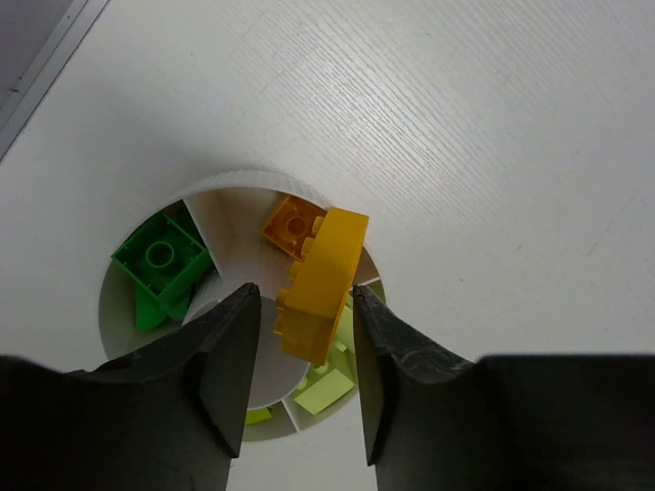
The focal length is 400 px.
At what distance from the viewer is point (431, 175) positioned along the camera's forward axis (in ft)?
0.949

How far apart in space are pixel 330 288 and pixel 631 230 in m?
0.307

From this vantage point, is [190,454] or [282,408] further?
[282,408]

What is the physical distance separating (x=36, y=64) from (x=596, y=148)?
39.4cm

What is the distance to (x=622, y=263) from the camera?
33.0 centimetres

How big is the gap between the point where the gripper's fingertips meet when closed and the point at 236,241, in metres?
0.099

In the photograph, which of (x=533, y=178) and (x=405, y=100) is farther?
(x=533, y=178)

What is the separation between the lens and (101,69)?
0.246m

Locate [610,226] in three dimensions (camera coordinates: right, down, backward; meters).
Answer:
(0.233, -0.018, -0.318)

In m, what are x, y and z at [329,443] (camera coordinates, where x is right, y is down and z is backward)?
(0.008, 0.172, -0.354)

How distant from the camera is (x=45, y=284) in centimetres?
28.3

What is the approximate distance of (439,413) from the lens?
47 millimetres

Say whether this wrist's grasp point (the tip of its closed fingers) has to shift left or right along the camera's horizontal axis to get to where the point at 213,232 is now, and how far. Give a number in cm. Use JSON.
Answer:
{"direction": "left", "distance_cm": 4.8}

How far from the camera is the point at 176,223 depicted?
18.8cm

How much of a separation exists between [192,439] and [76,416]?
3.3cm

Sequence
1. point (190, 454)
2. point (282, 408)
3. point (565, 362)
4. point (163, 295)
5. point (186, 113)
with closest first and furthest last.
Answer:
point (565, 362) < point (190, 454) < point (163, 295) < point (282, 408) < point (186, 113)

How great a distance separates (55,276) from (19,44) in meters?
0.151

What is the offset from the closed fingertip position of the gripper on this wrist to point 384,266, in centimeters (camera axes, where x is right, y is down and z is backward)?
(5.5, -0.4, -15.8)

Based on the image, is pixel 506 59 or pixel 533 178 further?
pixel 533 178

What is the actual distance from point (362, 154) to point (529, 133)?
0.123m

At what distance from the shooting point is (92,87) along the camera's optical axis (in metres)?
0.248

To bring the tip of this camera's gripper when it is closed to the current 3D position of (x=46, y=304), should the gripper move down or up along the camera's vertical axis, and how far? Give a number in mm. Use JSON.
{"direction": "down", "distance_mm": 23}

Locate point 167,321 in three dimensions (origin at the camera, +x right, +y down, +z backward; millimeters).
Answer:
(-91, 43, -238)

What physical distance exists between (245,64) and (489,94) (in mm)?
167

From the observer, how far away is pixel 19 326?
0.291 m

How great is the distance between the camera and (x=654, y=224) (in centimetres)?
32.2

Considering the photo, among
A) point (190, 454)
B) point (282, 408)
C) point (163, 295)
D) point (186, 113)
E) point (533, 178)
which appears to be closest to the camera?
point (190, 454)
